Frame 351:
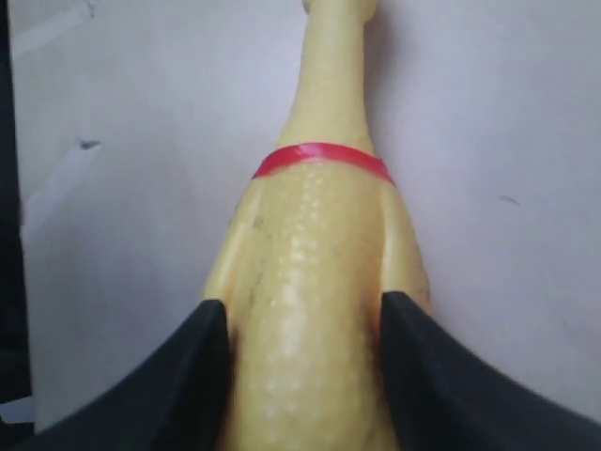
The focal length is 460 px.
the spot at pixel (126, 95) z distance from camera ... 27.7 cm
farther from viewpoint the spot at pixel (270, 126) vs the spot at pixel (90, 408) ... The spot at pixel (270, 126)
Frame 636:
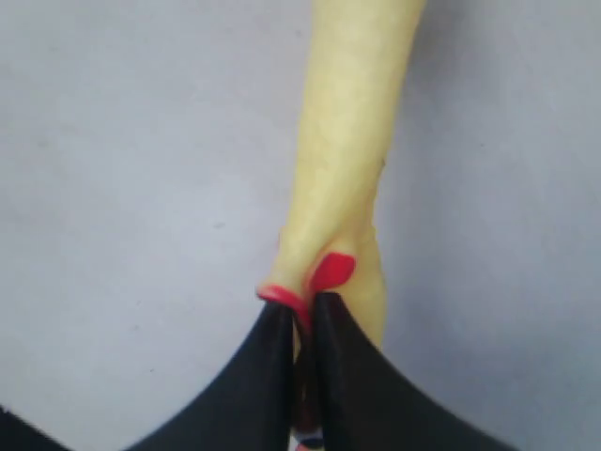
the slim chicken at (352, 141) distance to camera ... 10.2 cm
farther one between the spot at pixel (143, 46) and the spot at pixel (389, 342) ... The spot at pixel (389, 342)
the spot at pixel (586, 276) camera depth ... 22.7 cm
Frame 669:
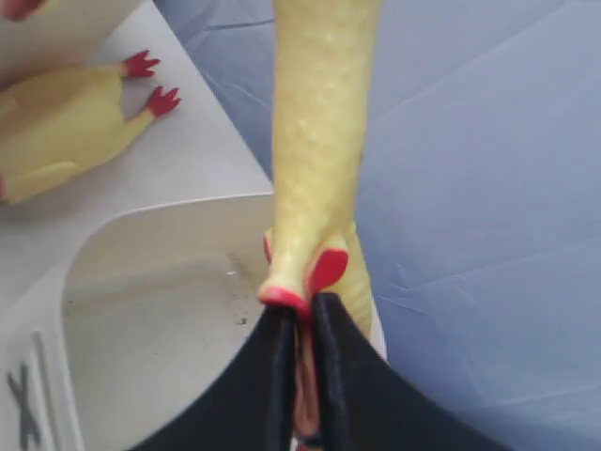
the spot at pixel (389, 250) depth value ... 70.6 cm
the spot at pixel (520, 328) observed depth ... 65.3 cm
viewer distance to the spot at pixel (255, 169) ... 56.0 cm
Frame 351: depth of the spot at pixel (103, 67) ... 29.2 cm
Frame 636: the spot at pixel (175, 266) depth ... 20.9 cm
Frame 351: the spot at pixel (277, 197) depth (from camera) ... 12.3 cm
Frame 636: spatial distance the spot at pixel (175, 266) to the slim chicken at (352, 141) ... 13.3 cm
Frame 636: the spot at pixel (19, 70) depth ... 17.0 cm
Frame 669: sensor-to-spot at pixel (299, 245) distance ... 10.8 cm
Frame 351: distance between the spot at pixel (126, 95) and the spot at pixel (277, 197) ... 19.3 cm
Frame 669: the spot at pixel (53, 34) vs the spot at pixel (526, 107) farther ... The spot at pixel (526, 107)
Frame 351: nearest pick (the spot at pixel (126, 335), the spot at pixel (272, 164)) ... The spot at pixel (272, 164)
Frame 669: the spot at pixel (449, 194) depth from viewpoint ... 62.4 cm
